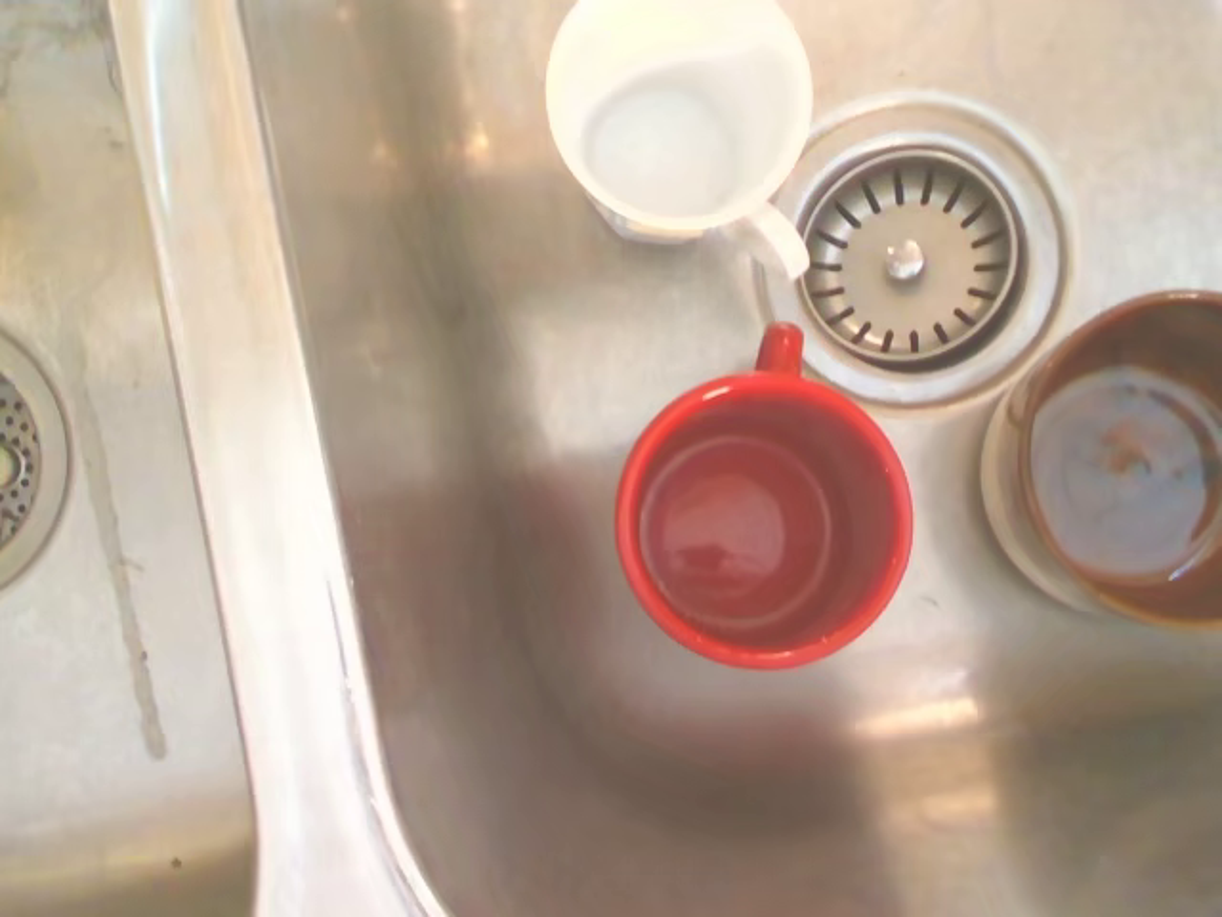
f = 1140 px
How wide should I open the fingers to get around the red mug?
A: 9.5 centimeters
B: 38.3 centimeters
C: 15.1 centimeters
D: 24.0 centimeters
A
How long would a straight line from the red mug at (760, 501) to the white cup at (676, 96) be?
A: 8.4 centimeters
B: 15.6 centimeters
C: 29.1 centimeters
B
